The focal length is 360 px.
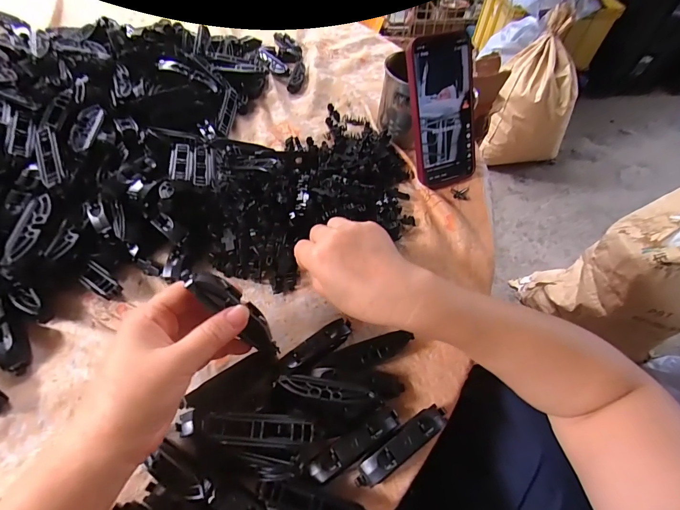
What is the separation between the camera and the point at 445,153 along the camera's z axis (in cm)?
41.5

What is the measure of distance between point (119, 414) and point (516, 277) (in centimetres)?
118.6

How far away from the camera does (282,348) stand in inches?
12.04

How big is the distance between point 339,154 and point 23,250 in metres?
0.319

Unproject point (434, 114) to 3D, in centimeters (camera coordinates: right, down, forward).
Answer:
(10.5, -15.5, 39.3)

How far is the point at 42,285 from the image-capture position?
30.4 cm

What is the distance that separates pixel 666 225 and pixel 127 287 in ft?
3.222

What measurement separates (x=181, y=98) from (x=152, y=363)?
1.198ft

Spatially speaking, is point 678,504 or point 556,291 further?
point 556,291

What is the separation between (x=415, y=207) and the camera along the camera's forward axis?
408 millimetres

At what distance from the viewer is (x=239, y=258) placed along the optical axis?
0.341 meters

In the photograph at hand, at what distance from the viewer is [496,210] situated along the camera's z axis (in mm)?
1287

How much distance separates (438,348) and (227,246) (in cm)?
21.7

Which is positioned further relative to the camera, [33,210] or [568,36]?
[568,36]

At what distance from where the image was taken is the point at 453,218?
393 millimetres

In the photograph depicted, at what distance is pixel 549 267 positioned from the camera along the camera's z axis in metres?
1.110

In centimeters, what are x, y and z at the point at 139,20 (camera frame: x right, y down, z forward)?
(-35.4, -41.4, 62.9)

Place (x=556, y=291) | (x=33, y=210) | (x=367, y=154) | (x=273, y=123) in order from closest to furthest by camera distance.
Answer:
(x=33, y=210), (x=367, y=154), (x=273, y=123), (x=556, y=291)

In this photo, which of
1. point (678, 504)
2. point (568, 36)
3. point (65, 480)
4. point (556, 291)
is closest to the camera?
point (65, 480)

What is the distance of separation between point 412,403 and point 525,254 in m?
1.051

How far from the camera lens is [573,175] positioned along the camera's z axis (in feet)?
4.145

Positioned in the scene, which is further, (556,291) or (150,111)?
(556,291)

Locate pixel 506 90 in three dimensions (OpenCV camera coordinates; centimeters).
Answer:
(56.2, -55.2, 119.7)
